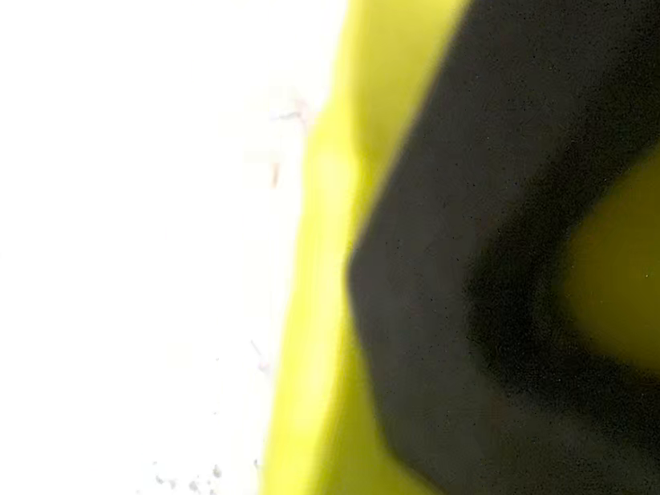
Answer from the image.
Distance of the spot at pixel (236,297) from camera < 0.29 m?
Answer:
yes
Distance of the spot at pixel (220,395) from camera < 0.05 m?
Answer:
no
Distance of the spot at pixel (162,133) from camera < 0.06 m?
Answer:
no
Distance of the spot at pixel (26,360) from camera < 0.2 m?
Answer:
yes
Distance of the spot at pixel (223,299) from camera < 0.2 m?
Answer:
yes
